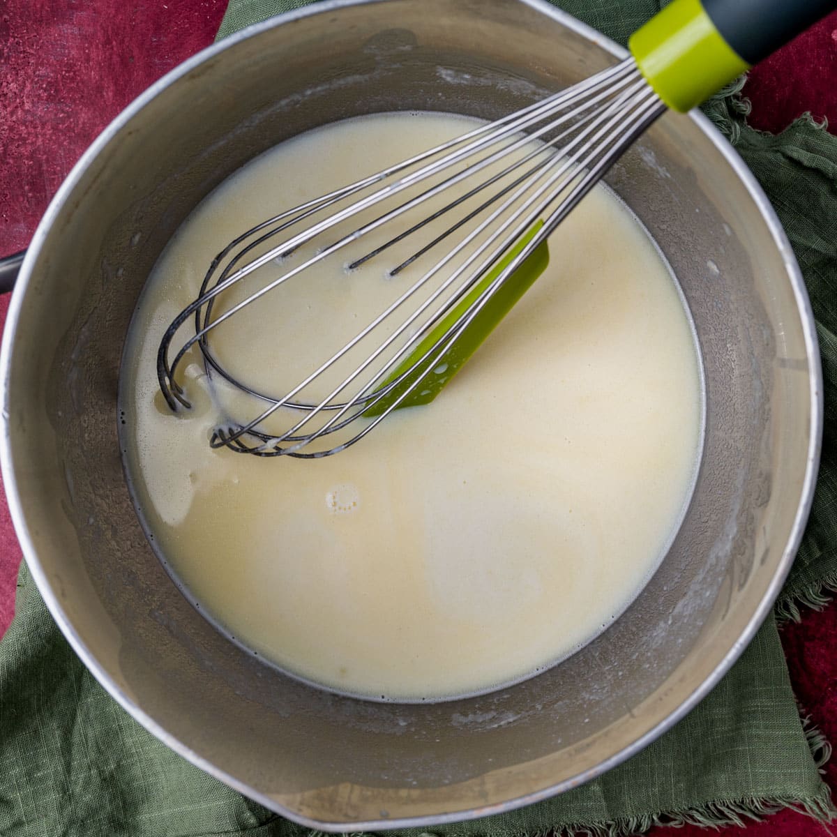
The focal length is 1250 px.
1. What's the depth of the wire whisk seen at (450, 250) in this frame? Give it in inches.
About 13 inches.
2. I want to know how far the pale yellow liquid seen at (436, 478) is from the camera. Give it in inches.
About 13 inches.
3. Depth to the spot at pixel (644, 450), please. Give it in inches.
About 14 inches.
